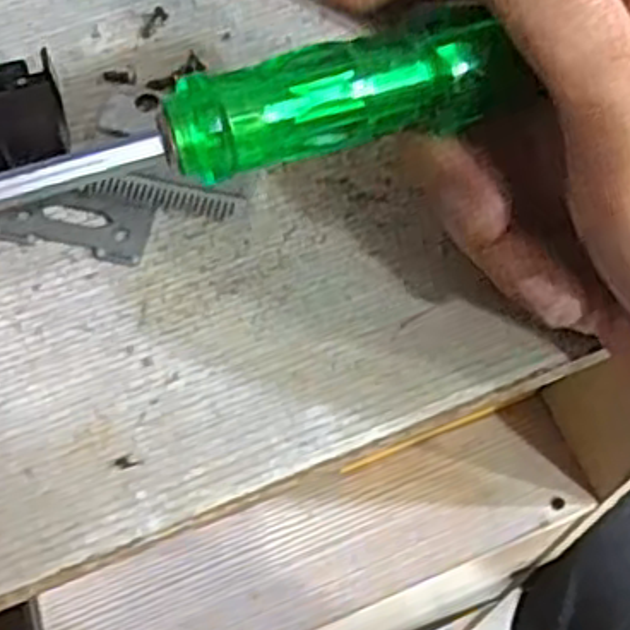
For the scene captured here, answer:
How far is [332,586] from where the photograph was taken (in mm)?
522

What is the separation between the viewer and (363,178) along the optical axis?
297 mm

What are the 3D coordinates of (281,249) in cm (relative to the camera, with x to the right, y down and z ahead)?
(-0.9, -1.8, 28.8)

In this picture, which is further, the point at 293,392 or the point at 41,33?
the point at 41,33

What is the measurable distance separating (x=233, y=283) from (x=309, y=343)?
0.03 m

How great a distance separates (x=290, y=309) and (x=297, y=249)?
1.8 centimetres

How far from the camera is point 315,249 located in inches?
11.36

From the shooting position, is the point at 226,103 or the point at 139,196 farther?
the point at 139,196

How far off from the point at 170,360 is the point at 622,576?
0.45 metres

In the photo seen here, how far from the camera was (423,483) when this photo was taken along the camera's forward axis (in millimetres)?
543

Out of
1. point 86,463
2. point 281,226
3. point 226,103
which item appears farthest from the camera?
point 281,226

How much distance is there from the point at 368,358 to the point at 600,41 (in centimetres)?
10.0

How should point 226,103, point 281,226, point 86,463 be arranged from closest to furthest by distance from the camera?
point 226,103 → point 86,463 → point 281,226

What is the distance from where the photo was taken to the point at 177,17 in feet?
1.04

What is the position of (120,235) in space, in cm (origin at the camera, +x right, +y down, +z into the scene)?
(-5.2, -2.1, 28.8)

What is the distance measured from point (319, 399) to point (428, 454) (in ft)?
0.95

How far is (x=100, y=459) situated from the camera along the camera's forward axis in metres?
0.26

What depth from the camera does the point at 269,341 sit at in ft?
0.91

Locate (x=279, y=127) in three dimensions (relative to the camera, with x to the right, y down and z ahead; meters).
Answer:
(-0.007, -0.039, 0.225)

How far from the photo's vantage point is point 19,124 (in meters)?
0.29

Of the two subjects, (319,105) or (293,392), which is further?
(293,392)

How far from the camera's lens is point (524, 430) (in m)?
0.56

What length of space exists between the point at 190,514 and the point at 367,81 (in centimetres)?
11.1
